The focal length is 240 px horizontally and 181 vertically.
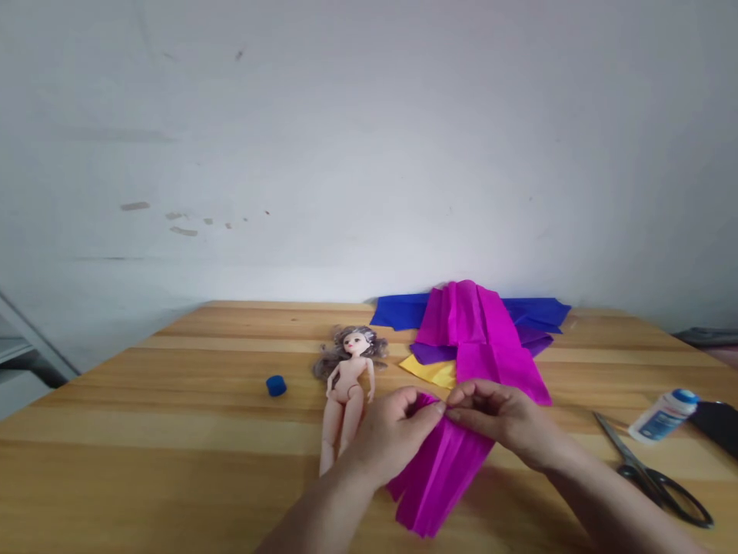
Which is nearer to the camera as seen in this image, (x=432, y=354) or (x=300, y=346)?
(x=432, y=354)

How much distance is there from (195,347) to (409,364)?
0.455m

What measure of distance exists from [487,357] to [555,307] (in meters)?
0.290

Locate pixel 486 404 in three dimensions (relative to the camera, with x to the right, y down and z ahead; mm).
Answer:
(132, 189, 265)

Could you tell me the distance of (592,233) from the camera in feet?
1.998

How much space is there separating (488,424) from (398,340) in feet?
1.052

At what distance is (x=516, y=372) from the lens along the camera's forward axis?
1.339 feet

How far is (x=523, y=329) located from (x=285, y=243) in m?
0.645

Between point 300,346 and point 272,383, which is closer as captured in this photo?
point 272,383

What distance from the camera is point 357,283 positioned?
2.257 feet

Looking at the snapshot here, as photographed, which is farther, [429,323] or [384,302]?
[384,302]

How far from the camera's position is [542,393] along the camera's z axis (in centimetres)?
37.1

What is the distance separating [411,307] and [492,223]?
13.91 inches

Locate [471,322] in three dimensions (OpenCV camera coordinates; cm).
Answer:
(22.9, 13.2, 52.7)

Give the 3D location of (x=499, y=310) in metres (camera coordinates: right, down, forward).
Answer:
(0.322, 0.109, 0.578)

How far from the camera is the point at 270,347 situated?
532 millimetres

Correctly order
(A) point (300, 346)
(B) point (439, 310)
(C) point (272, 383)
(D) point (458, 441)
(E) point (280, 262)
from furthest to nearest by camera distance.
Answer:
(E) point (280, 262)
(B) point (439, 310)
(A) point (300, 346)
(C) point (272, 383)
(D) point (458, 441)

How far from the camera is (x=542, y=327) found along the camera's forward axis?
534 mm

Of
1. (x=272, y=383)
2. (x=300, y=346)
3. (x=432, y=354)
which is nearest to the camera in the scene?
(x=272, y=383)

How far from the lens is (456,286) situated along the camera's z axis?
639mm

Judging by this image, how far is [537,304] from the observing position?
0.583 meters

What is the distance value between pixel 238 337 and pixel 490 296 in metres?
0.631

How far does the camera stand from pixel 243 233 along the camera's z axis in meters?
0.647
